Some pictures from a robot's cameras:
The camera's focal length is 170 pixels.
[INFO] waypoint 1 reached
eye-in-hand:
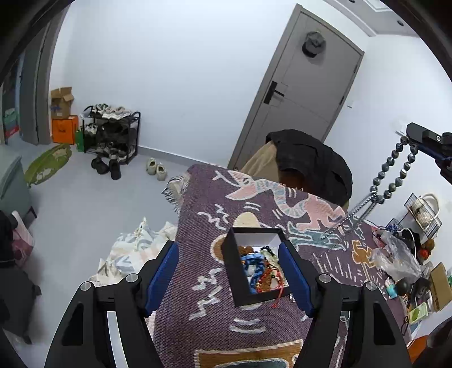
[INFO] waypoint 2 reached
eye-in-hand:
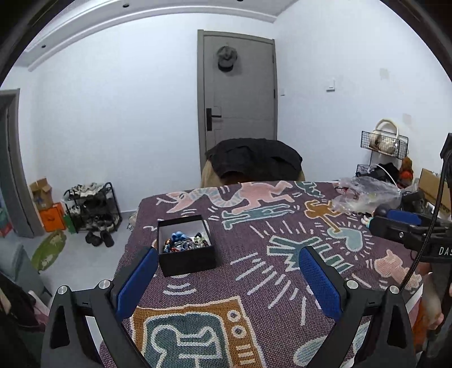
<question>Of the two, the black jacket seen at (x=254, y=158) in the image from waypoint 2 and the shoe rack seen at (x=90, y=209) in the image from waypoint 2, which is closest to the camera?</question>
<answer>The black jacket</answer>
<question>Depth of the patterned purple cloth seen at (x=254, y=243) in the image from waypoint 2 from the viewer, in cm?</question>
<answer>38.8 centimetres</answer>
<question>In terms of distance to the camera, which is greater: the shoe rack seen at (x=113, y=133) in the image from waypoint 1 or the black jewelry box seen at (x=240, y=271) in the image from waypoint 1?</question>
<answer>The shoe rack</answer>
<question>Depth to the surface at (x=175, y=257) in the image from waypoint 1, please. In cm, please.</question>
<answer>10.4 centimetres</answer>
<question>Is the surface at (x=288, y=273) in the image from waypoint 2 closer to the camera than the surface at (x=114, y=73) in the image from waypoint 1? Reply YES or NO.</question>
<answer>YES</answer>
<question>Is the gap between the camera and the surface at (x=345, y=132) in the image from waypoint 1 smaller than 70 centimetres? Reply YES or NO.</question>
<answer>NO</answer>
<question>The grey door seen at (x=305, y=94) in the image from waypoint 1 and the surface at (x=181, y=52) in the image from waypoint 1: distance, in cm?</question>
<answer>121.4 centimetres</answer>
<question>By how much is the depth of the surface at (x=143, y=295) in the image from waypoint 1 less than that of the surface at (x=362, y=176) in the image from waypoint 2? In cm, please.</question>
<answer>45.1 centimetres</answer>
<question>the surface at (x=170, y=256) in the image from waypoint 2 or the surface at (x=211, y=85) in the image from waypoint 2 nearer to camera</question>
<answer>The surface at (x=170, y=256) in the image from waypoint 2</answer>
